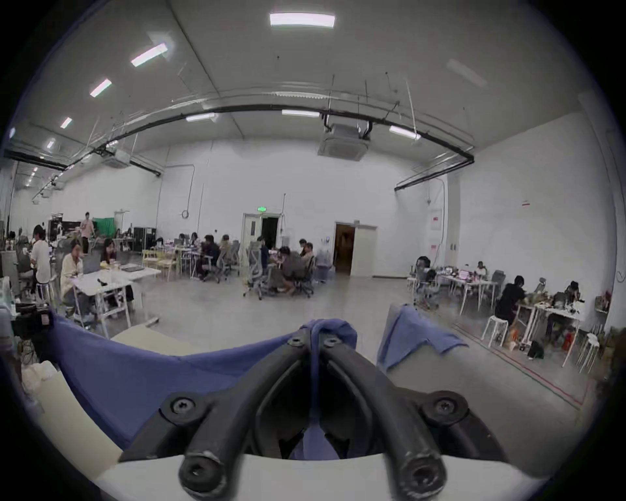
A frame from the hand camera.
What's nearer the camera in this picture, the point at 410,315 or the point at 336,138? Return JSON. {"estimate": "point at 410,315"}
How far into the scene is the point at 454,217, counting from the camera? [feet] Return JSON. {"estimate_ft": 19.0}
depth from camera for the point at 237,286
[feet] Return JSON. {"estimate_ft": 14.2}
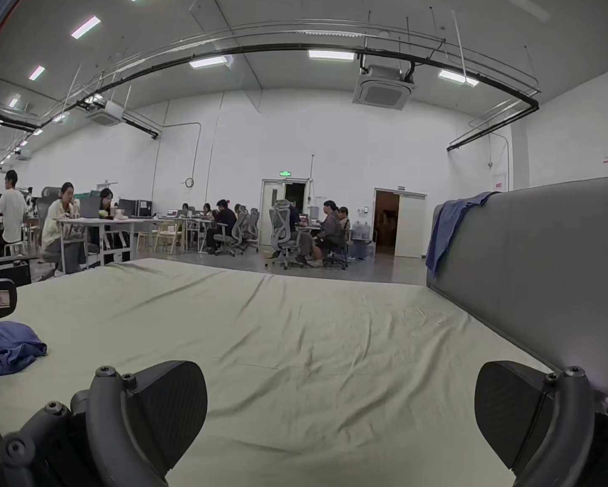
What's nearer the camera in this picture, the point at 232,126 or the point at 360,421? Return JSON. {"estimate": "point at 360,421"}
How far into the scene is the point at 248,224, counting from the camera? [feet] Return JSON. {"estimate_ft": 19.0}
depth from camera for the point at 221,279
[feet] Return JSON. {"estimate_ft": 3.9}
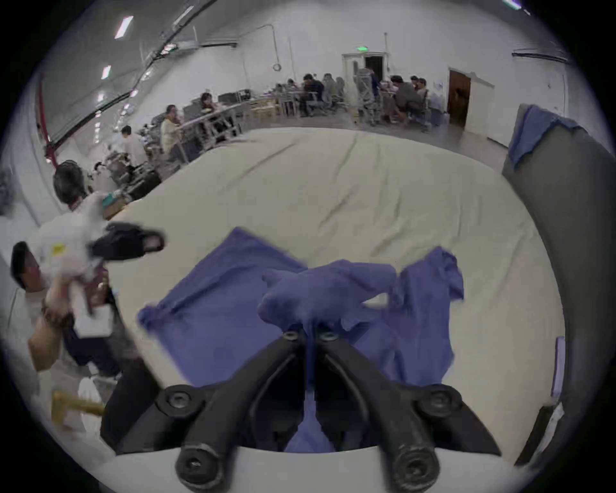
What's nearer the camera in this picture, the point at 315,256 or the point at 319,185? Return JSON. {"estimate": "point at 315,256"}
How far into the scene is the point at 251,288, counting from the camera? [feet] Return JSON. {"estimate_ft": 1.1}
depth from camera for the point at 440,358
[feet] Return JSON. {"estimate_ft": 0.5}
